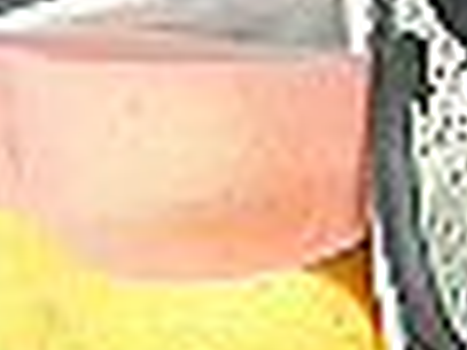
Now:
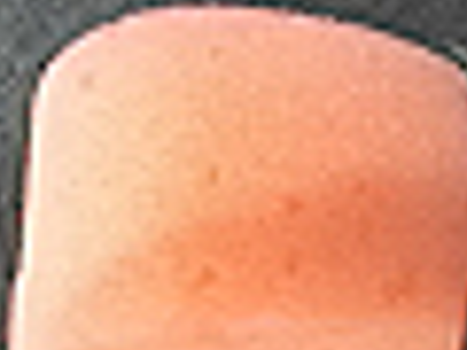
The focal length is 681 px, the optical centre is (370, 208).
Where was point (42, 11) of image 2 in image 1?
out of view
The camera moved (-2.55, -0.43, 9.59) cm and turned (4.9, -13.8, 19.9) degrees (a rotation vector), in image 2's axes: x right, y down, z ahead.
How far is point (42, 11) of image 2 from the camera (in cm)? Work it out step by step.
In image 1: out of view, so can't triangulate
Depth by eye ≈ 73.8 cm
